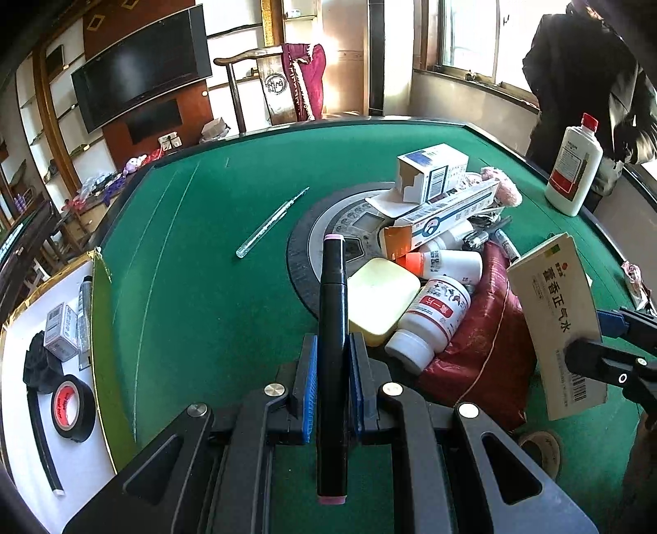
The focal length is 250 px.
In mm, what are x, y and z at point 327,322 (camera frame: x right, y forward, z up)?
(-1, 120, -21)

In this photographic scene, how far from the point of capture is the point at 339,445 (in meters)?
0.089

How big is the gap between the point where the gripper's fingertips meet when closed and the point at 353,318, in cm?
3.4

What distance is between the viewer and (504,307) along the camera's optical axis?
149 mm

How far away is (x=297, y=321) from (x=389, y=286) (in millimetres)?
71

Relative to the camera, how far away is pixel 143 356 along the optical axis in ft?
0.540

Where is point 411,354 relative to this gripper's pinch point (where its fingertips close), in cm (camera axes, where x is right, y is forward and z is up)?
(4.7, 0.4, -0.8)

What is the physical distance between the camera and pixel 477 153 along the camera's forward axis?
15.86 inches

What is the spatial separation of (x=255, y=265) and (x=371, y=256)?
10.6cm

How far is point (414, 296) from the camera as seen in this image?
0.169 m

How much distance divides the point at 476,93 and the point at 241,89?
1682 millimetres

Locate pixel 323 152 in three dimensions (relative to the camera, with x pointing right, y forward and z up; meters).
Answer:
(-0.009, 0.381, 0.209)

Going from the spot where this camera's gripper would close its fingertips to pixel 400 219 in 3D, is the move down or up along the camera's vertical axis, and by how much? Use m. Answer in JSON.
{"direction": "up", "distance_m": 0.080}

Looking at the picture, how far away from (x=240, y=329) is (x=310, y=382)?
11.5 cm

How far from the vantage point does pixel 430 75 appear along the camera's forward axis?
1.262m

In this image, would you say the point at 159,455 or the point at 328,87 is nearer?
the point at 159,455

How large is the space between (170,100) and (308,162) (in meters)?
1.977

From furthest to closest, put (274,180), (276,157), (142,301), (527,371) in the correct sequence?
1. (276,157)
2. (274,180)
3. (142,301)
4. (527,371)

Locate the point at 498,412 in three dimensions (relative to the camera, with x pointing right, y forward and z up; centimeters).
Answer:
(10.7, 11.6, -8.5)

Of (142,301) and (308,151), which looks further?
(308,151)

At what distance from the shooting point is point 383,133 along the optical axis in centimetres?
44.4

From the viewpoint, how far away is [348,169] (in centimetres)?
33.7

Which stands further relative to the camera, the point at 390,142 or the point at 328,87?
the point at 328,87

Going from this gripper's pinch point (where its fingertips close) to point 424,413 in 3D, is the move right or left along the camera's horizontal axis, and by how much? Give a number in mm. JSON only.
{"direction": "right", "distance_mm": 30}

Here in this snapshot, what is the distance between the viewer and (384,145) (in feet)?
1.312

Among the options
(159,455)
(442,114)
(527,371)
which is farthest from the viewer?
(442,114)

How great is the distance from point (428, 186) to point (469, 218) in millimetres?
59
